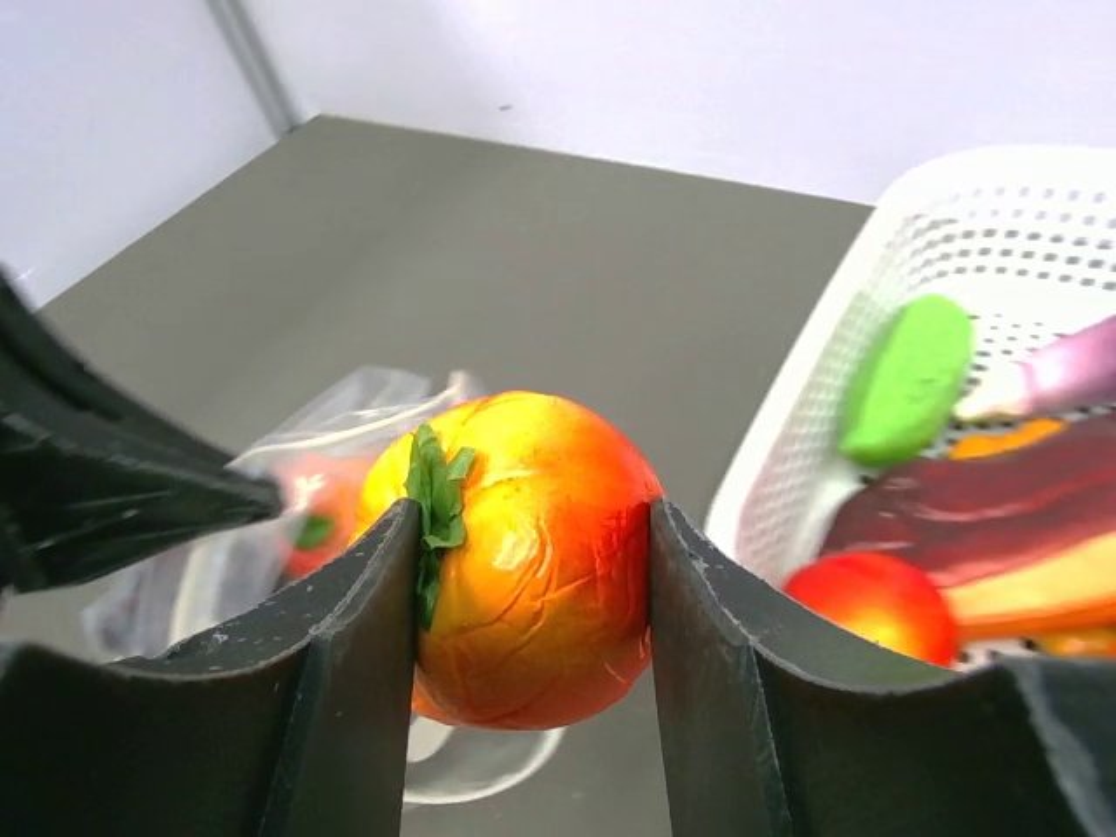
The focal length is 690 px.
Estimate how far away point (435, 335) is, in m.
0.498
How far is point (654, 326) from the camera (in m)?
0.463
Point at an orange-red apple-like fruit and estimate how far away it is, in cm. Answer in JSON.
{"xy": [532, 558], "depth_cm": 12.3}
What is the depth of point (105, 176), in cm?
69.7
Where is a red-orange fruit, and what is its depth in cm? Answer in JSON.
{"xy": [872, 602], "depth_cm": 23.1}
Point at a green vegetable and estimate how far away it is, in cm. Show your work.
Position in the image: (907, 374)
Endpoints: (861, 360), (953, 406)
Size in the image = sqrt((953 - 861)^2 + (406 - 360)^2) = 103 px
True size: about 4.8 cm
Depth = focal length * true size / size in the image = 690 * 4.8 / 103 = 32.2 cm
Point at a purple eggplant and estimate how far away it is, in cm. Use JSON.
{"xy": [994, 513], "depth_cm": 27.1}
